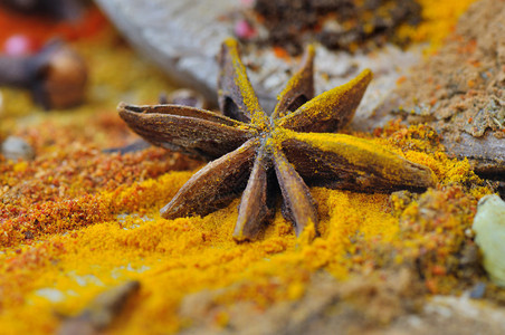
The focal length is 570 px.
Prompt: Can you tell how far the brown dried spice at [270, 149] is from the camera?
[a] 83 millimeters [b] 132 millimeters [c] 33 millimeters [d] 52 millimeters
Response: [d]

Prompt: Need depth of the star anise arm at [352, 163] from the camera.
[a] 50 millimeters [b] 23 millimeters [c] 221 millimeters [d] 105 millimeters
Response: [a]

Prompt: Find the depth of the surface at [410, 179].
[a] 119 millimeters [b] 49 millimeters [c] 32 millimeters [d] 76 millimeters
Response: [b]

